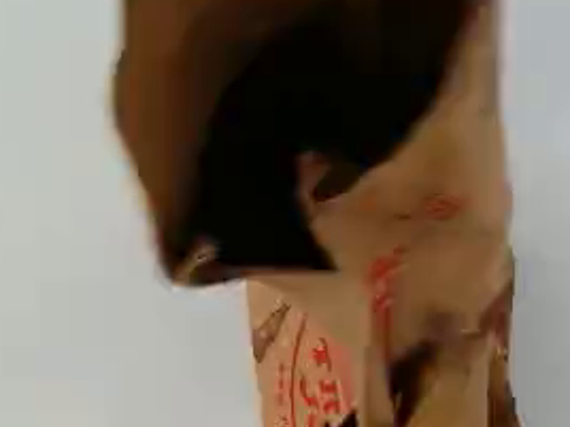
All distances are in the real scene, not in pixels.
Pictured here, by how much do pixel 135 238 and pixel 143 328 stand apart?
74mm

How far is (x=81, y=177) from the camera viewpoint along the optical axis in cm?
46.3

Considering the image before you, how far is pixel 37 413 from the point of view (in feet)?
1.548

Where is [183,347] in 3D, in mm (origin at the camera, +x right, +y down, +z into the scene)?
(-86, 115, 447)

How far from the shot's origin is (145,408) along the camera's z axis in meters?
0.453

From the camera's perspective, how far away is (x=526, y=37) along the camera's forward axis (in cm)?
39.6

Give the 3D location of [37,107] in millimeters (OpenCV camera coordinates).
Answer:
(-186, -75, 470)

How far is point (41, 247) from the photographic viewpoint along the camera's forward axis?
0.470 m

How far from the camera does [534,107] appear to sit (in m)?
0.394

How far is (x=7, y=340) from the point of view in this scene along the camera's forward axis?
476 mm

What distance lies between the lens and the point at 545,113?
1.285 feet

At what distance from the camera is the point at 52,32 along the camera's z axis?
46.8 cm

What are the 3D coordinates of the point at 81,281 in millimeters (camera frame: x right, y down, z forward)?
(-166, 60, 464)
